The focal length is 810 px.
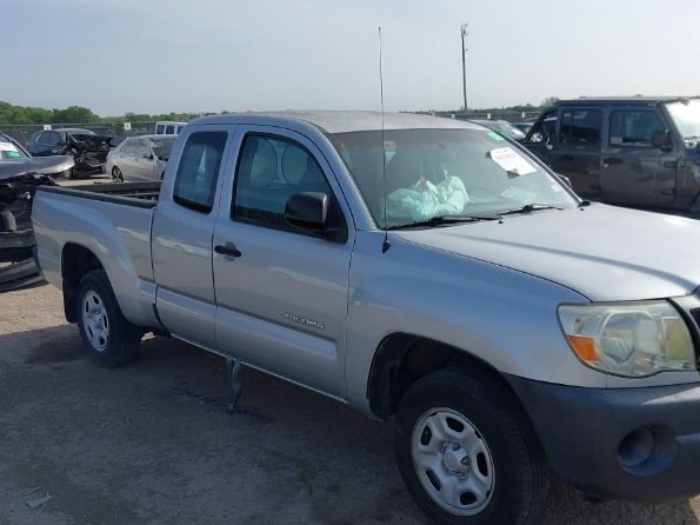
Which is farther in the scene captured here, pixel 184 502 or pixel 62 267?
pixel 62 267

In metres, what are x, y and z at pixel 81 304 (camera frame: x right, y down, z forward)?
(-2.07, 0.33, 6.40)

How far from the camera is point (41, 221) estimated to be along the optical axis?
6741 mm

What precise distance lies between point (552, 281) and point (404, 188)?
126cm

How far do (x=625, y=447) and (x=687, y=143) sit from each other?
7.72 meters

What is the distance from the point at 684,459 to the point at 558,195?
6.97ft

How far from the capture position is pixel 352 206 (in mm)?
3996

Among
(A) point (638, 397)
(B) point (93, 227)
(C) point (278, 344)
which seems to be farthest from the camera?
(B) point (93, 227)

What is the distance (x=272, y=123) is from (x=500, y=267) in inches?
74.1

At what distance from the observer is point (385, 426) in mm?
4938

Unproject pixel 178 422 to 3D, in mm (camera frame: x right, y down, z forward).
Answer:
(-1076, 1003, 5141)

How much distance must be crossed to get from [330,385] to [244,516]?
75 centimetres

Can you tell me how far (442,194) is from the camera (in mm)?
4293

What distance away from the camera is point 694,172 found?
950 centimetres

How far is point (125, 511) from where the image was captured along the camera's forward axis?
4006 millimetres

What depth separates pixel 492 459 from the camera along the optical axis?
3303mm

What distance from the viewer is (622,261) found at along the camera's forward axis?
3.34 meters

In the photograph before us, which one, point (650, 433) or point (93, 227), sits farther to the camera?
point (93, 227)

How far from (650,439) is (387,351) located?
126 cm

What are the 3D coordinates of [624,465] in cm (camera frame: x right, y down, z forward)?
(104, 77, 299)

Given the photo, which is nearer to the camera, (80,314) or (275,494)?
(275,494)

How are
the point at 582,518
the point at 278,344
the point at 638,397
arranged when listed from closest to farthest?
the point at 638,397 < the point at 582,518 < the point at 278,344

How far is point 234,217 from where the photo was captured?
469 cm
